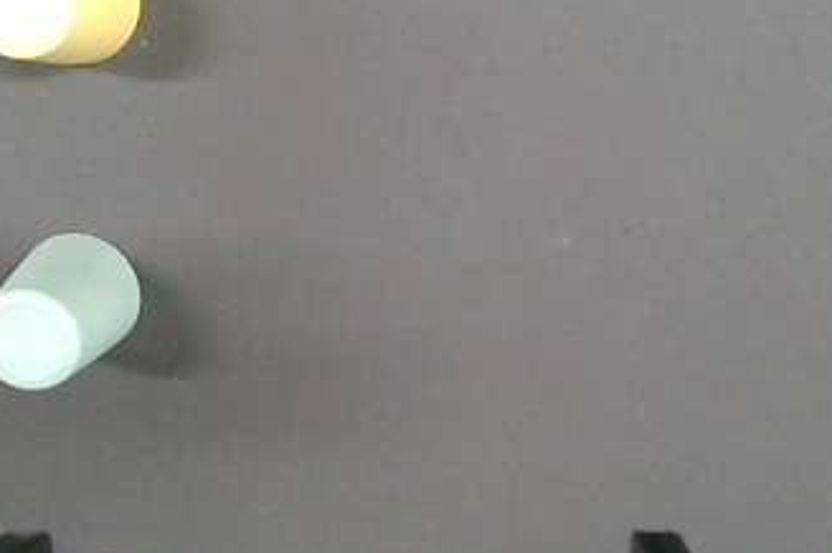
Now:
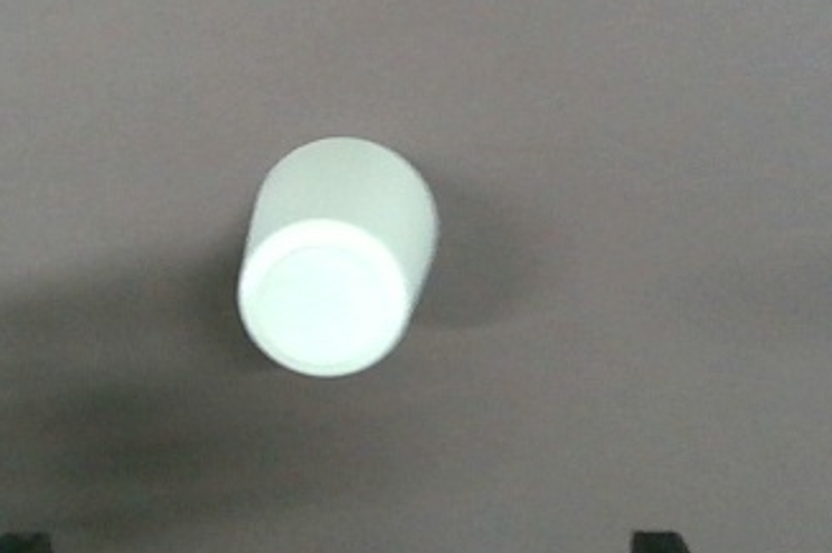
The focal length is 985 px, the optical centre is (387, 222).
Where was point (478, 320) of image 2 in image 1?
[158, 375]
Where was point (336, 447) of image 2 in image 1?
[46, 441]
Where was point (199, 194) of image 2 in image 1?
out of view
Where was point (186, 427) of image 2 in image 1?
out of view
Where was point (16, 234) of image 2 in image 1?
out of view
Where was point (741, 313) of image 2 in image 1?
[334, 409]
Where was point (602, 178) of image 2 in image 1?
[255, 300]
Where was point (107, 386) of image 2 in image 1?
out of view
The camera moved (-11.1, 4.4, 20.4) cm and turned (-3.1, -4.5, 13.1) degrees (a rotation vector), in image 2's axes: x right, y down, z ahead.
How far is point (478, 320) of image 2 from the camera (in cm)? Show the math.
Match in image 1: (158, 375)
Lens distortion: small
Corrected for the turn = (158, 375) rotated by (3.1, 4.5, -13.1) degrees = (273, 358)
Shift in x = 273 − 478 = -205 px
Pixels from centre = 273 − 387 = -114 px
Depth = (focal length × move right − pixels from centre × move ahead) / shift = (985 × (-11.1) − (-114) × 20.4) / (-205) = (-10933.5 − (-2325.6)) / (-205) = -8607.9 / (-205) = 42.0 cm
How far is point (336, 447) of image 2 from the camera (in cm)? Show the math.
Match in image 1: (46, 441)
Lens distortion: small
Corrected for the turn = (46, 441) rotated by (3.1, 4.5, -13.1) degrees = (183, 442)
Shift in x = 183 − 336 = -153 px
Pixels from centre = 183 − 387 = -204 px
Depth = (focal length × move right − pixels from centre × move ahead) / shift = (985 × (-11.1) − (-204) × 20.4) / (-153) = (-10933.5 − (-4161.6)) / (-153) = -6771.9 / (-153) = 44.3 cm
